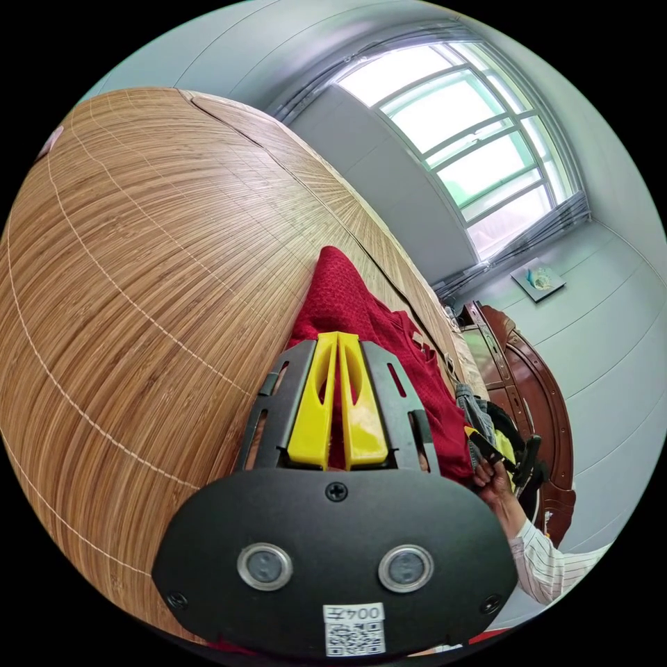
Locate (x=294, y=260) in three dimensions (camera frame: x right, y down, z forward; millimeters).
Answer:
(-53, -101, 239)

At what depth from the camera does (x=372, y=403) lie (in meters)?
0.079

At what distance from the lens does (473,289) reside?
2232mm

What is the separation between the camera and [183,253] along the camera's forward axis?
123mm

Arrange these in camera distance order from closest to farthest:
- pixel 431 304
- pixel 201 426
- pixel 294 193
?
pixel 201 426, pixel 294 193, pixel 431 304

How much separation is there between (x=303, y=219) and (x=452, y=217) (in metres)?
2.327

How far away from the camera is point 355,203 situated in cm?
86.8

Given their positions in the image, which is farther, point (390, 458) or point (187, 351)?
point (187, 351)

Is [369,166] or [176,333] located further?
[369,166]

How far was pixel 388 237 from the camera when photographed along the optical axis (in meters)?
1.079

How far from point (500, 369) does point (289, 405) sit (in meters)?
1.843

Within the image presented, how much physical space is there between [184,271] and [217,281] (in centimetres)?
2.9

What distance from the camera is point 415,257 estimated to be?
217.7 cm

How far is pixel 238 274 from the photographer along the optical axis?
16.3 cm

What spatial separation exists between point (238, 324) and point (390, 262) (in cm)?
68.0

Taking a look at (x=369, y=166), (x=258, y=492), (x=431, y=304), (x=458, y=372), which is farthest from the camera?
(x=369, y=166)

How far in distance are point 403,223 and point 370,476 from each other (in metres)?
2.419

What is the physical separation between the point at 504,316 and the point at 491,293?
20.94 inches

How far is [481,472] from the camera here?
357 mm

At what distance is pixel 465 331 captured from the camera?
1744mm

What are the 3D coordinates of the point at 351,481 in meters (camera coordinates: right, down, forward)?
(0.004, 0.042, 0.048)

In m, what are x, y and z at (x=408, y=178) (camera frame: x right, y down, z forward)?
(0.762, -1.681, 1.568)

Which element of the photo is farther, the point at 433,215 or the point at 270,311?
the point at 433,215
